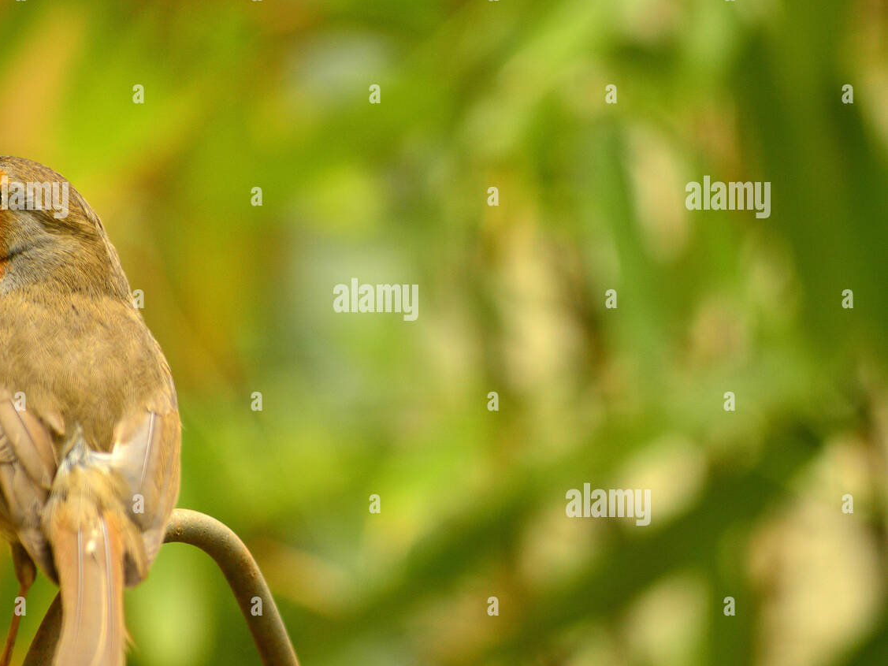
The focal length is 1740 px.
what is distance of the curved metal rod at pixel x=235, y=576 to the camera
Give it in centimeters.
Answer:
I'd say 42.2 centimetres.
